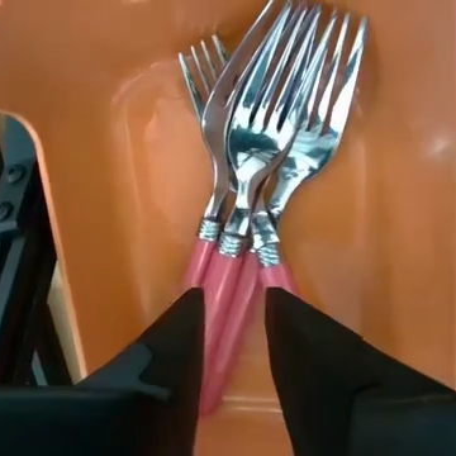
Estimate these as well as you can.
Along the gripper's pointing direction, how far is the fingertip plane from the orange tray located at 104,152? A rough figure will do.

Around 4 in.

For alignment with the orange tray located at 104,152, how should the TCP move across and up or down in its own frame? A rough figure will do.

Left 2 in, up 1 in.

